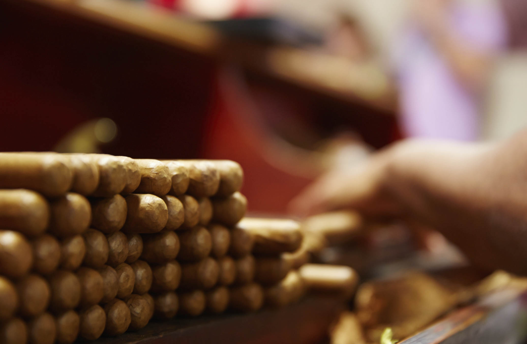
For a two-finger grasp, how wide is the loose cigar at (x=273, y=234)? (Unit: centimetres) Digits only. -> 2.2
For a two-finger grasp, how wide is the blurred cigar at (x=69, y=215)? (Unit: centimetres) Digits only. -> 1.9
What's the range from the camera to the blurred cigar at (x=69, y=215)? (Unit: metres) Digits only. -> 0.284
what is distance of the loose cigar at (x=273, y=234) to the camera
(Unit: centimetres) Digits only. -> 39.0
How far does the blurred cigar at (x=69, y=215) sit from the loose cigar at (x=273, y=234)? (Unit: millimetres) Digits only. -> 141
